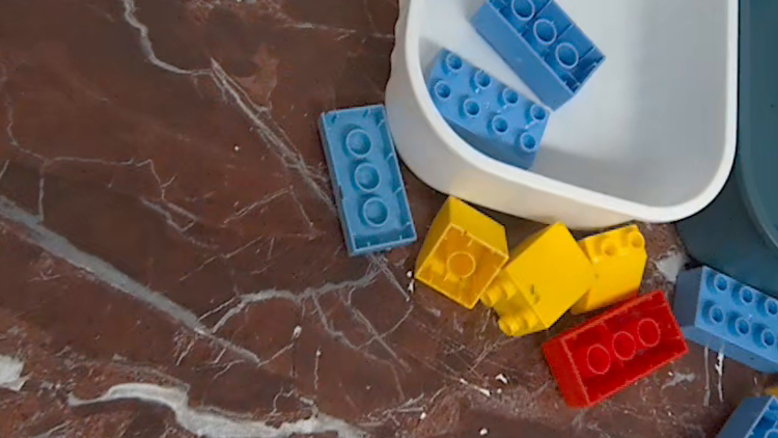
<question>Going straight to the yellow block near (543, 281) from the blue oblong lego near (737, 320), does the wrist move toward the image's left or right side?
[1] left
[2] right</question>
<answer>1</answer>
<question>If something struck the yellow block near (543, 281) on its left as seen in the photo, would the yellow block near (543, 281) move toward the edge or the middle of the frame?
[1] the edge
[2] the middle</question>
<answer>1</answer>
